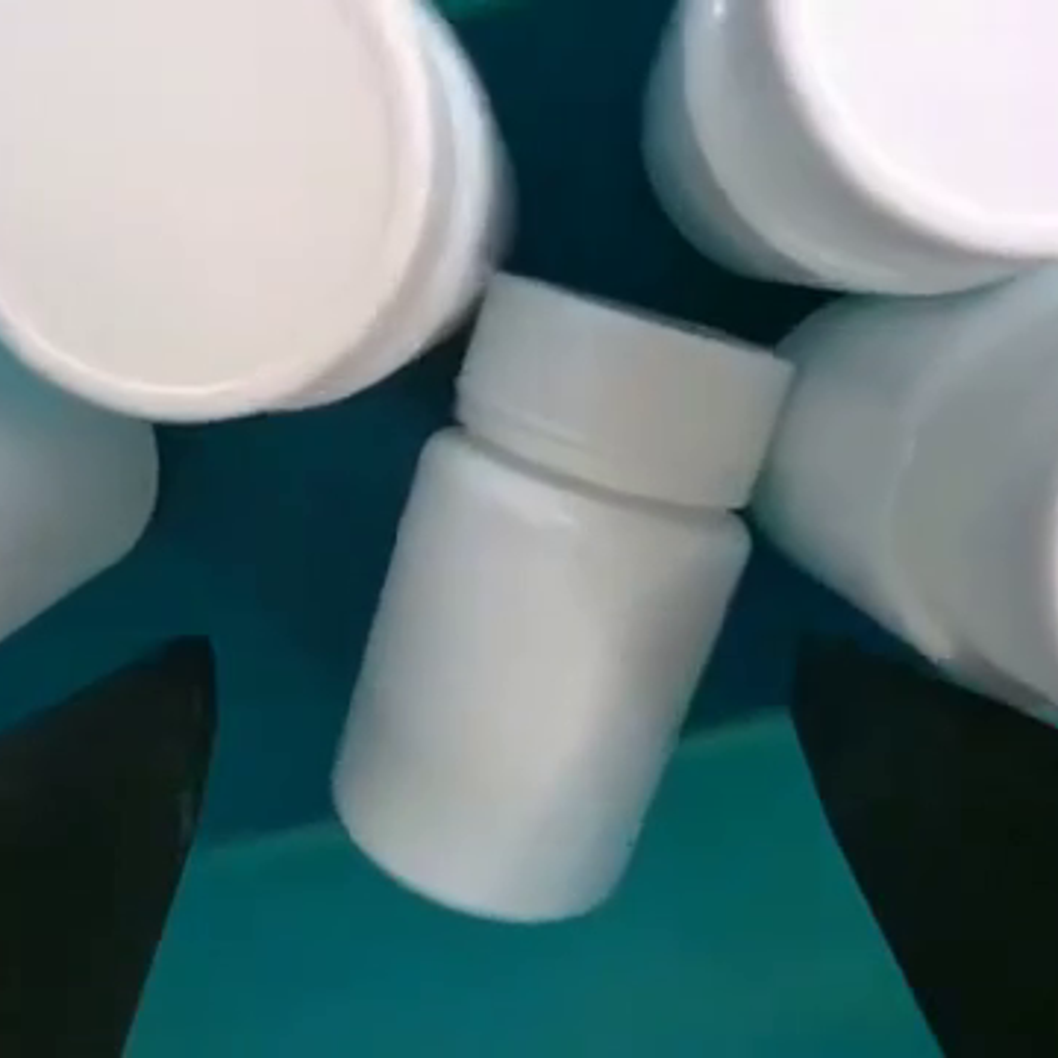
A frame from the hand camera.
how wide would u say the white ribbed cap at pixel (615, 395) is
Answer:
1.6 centimetres
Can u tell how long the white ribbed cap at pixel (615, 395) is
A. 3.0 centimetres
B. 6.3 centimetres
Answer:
A. 3.0 centimetres
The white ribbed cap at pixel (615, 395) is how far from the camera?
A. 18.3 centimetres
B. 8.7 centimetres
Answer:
B. 8.7 centimetres
